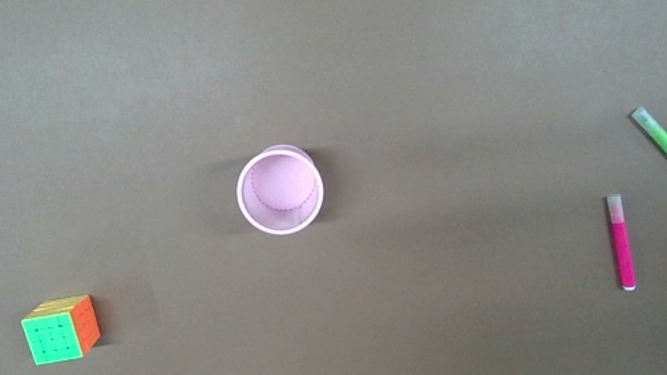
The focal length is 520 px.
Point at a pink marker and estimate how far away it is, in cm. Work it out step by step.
Position in the image: (615, 208)
Endpoints: (612, 194), (630, 290)
Span in pixels = sqrt((630 - 612)^2 + (290 - 194)^2) = 98 px
True span ≈ 13.3 cm
Distance from the camera = focal length * true span / span in pixels = 520 * 13.3 / 98 = 70.6 cm
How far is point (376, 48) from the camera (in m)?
0.60
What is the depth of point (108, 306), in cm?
66.7
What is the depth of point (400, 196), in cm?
64.5
